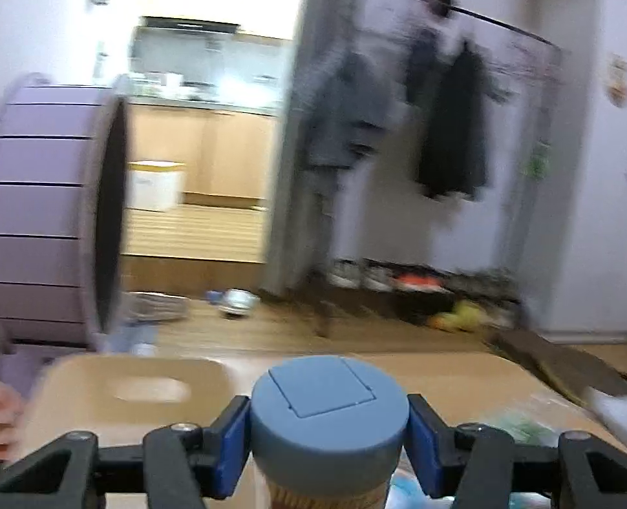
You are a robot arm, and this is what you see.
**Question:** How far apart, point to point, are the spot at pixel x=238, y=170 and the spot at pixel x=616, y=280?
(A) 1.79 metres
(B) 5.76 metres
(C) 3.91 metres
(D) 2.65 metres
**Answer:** D

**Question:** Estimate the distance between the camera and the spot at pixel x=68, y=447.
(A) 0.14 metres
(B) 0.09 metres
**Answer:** B

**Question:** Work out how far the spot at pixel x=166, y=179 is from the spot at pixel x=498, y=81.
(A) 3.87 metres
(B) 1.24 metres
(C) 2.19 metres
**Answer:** C

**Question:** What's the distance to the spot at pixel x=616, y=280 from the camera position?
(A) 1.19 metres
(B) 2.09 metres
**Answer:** B

